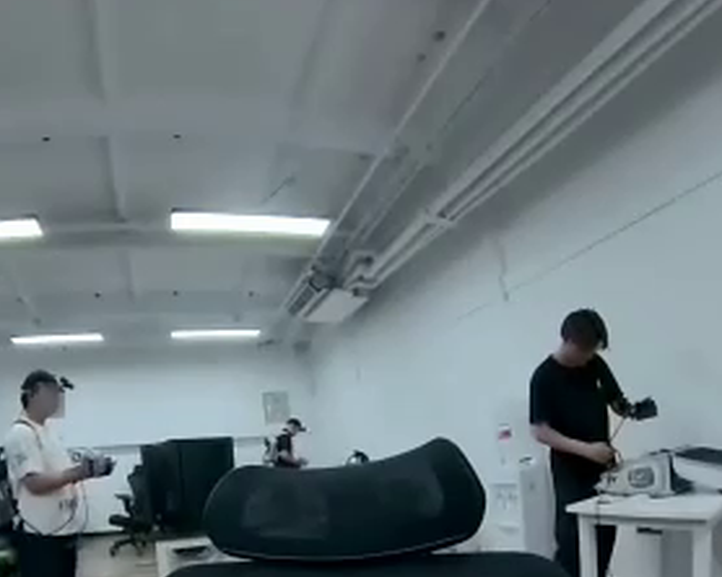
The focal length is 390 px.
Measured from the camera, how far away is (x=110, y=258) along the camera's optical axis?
4051mm

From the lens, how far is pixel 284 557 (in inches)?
16.37

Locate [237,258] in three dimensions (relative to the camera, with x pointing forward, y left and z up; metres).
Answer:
(4.737, 1.488, 0.406)

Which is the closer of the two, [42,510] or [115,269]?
[42,510]

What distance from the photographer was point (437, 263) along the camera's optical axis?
408.2 cm

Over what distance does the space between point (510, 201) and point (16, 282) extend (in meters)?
5.371

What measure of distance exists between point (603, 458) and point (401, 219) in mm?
3096

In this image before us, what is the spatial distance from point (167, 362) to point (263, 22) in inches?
184.70

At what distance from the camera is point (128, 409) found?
15.964 feet

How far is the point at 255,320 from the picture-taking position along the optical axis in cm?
575.7

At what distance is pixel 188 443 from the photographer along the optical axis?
1744 millimetres

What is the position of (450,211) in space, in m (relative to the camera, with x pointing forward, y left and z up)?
(3.232, -0.705, 0.606)

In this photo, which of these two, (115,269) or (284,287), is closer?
(115,269)

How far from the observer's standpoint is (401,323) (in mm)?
4522

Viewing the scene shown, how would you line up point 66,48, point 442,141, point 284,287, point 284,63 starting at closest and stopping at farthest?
1. point 66,48
2. point 284,63
3. point 442,141
4. point 284,287

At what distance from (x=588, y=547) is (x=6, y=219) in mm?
3841

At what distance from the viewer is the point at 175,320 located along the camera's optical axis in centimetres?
527.3

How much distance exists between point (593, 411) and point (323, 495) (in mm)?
1796

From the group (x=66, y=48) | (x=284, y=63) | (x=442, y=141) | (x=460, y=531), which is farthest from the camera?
(x=442, y=141)

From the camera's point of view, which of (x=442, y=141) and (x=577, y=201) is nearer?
(x=577, y=201)

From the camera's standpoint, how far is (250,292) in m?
5.618

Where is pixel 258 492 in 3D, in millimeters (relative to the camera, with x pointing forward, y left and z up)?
(487, 136, -285)

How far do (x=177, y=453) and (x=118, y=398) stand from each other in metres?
4.179
